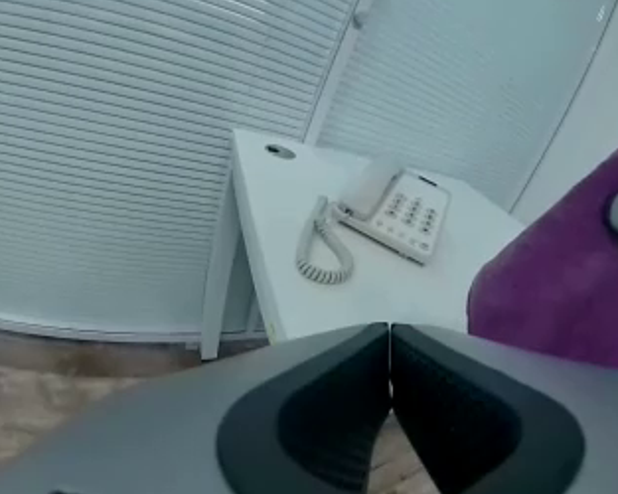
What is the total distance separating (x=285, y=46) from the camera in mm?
569

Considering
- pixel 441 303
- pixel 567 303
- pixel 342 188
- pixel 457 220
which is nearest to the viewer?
pixel 567 303

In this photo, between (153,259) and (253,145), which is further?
(153,259)

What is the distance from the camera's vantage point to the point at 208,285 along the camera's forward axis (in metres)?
0.874

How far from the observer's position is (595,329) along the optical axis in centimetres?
10.5

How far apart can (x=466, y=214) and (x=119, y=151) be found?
83.1 cm

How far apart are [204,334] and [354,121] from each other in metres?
0.799

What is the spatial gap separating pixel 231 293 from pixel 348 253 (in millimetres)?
686

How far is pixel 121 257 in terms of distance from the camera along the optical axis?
0.806 m

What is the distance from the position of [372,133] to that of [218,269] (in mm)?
560

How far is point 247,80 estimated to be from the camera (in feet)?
1.969

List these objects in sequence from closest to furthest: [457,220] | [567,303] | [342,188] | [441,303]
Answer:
1. [567,303]
2. [441,303]
3. [342,188]
4. [457,220]

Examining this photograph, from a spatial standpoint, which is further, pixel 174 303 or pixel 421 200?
pixel 174 303

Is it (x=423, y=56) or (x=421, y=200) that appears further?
(x=423, y=56)

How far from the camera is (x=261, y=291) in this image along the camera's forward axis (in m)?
0.337

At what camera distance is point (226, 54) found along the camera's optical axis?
553mm

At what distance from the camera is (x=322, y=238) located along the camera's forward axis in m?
0.393

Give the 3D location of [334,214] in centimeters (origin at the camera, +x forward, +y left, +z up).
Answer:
(43.2, -3.6, 4.6)

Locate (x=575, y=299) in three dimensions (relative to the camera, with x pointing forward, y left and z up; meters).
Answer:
(0.116, -0.132, -0.035)

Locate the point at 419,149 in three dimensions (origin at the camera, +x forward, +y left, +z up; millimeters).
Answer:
(856, -342, 305)

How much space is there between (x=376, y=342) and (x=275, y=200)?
0.361 metres

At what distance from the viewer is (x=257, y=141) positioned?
0.616 metres

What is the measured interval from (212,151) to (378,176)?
0.429 meters
